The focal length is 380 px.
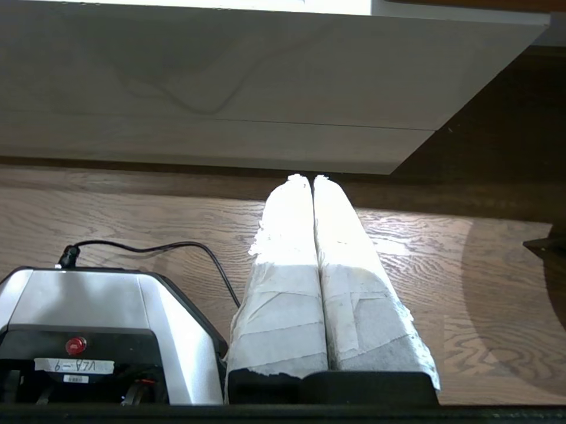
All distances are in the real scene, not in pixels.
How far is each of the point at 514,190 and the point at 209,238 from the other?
0.748 m

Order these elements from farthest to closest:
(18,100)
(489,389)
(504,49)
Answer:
(489,389) → (18,100) → (504,49)

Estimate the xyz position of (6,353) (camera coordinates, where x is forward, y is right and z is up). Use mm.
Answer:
(608, -457, -234)

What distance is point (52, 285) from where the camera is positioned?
0.623m

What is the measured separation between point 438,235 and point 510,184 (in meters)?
0.227

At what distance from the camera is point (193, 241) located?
898 mm

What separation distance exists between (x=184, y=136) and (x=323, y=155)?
270 millimetres

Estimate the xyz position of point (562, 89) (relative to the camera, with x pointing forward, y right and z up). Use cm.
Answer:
(97.6, 71.8, 31.6)

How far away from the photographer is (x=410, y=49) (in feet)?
1.302

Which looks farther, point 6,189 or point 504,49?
point 6,189

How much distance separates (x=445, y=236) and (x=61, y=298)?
809mm

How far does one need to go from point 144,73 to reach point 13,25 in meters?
0.140

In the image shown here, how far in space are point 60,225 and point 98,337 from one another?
413 millimetres

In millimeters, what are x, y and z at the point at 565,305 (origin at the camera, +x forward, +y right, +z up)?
(881, 654, -217)

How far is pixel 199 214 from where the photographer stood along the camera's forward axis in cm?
91.0

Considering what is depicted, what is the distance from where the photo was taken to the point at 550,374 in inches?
33.45

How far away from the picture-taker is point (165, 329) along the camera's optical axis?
615 millimetres

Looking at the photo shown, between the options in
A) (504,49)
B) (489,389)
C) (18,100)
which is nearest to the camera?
(504,49)

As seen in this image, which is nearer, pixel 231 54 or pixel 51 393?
pixel 231 54

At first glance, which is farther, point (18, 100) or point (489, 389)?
point (489, 389)

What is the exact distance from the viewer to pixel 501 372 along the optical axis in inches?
33.42

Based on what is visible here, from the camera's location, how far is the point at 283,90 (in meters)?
0.499

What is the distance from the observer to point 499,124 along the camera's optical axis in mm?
956
